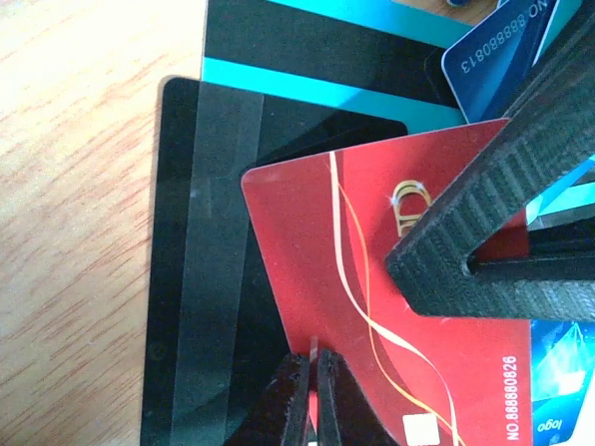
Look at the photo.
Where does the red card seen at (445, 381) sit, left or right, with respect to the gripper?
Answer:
Right.
